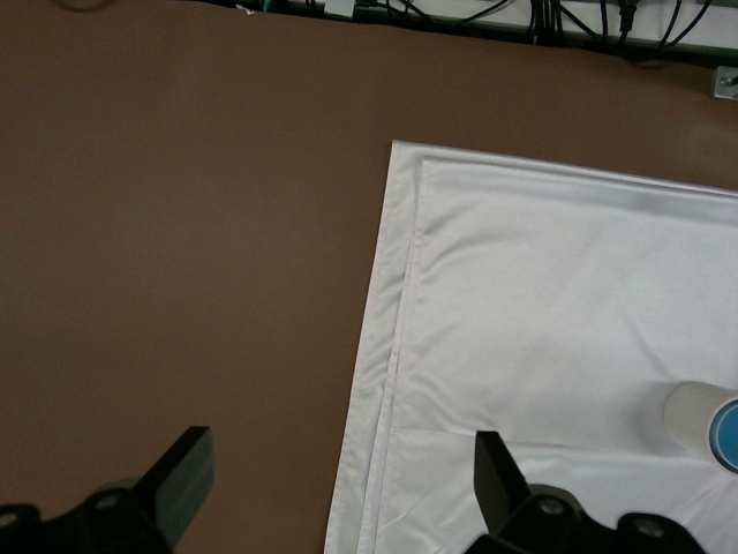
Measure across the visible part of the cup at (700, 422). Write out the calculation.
Real size ≈ 8.9 cm
Opposite edges: (700, 382), (700, 455)
Size in pixels = 455 − 382 = 73 px
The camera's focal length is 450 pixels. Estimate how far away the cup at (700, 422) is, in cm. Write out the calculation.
Distance from the camera = focal length × real size / size in pixels = 450 × 8.9 / 73 = 54.9 cm
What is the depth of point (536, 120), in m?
0.585
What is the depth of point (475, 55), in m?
0.589
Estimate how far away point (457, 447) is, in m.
0.582
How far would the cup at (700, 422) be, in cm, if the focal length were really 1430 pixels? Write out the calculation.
Distance from the camera = focal length × real size / size in pixels = 1430 × 8.9 / 73 = 174.3 cm
